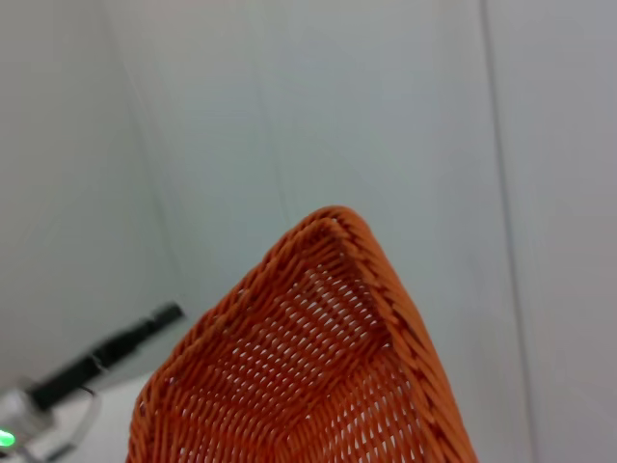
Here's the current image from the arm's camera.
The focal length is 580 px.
Out of the surface at (14, 160) and the surface at (484, 299), which one is the farther away? the surface at (14, 160)
Out of the surface at (15, 214) and the surface at (580, 183), which one is the farther away? the surface at (15, 214)
Out of the surface at (306, 126) and the surface at (520, 318), which one is the farther away? the surface at (306, 126)
Taking depth into account, what's the distance between the surface at (15, 214) and the surface at (520, 318)? No need to be exact. 76cm
Work out how far the surface at (104, 256) is from the camera's viewpoint. No need to be exact. 98cm
